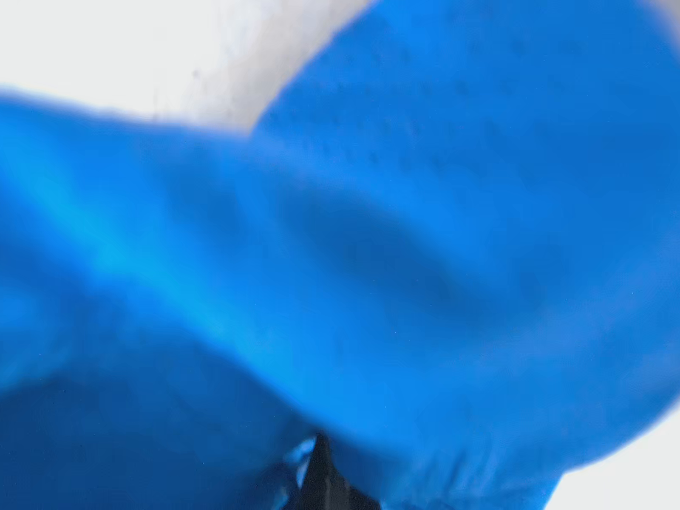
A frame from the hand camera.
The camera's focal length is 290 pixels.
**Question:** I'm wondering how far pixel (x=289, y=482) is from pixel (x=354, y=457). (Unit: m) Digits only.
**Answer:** 0.022

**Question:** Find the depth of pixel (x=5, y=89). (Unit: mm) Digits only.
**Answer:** 62

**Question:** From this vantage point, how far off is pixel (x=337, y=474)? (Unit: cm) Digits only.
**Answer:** 7.2

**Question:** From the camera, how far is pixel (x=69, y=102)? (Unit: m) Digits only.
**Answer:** 0.064

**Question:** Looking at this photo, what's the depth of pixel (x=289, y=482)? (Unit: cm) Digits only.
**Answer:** 8.0

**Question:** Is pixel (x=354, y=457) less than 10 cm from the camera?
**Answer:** yes

